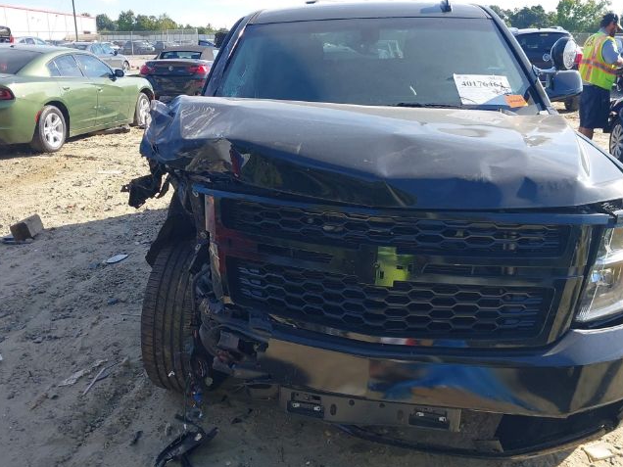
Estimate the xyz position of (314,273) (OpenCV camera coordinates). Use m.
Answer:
(0.01, 0.14, 2.11)

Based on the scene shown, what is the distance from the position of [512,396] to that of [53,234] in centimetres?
475

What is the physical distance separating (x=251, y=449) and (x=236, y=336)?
77 cm

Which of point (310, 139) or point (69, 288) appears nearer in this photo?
point (310, 139)

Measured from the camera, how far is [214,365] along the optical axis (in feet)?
7.60

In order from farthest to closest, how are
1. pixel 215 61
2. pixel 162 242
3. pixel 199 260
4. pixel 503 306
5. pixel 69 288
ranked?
1. pixel 69 288
2. pixel 215 61
3. pixel 162 242
4. pixel 199 260
5. pixel 503 306

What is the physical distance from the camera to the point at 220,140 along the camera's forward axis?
2.16 metres

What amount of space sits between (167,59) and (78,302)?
459 inches

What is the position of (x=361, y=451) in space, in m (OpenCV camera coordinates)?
(0.23, 0.99, 2.69)

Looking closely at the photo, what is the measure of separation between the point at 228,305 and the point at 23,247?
3.70 metres

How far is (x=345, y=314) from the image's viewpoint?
210 centimetres

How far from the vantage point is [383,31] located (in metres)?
3.51

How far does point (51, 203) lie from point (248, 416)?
4547 mm

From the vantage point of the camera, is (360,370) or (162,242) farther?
(162,242)

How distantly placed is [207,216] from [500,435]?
1.36 metres

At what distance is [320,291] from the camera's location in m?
2.12

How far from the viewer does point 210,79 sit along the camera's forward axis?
3477 mm

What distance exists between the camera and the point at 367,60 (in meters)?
3.38

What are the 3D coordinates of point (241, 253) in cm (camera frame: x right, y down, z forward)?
(-26, 7, 218)

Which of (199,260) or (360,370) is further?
(199,260)

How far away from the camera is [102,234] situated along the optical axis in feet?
18.1

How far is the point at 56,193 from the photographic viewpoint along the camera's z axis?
6885 millimetres

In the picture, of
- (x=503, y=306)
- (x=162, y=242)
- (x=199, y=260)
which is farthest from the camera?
(x=162, y=242)
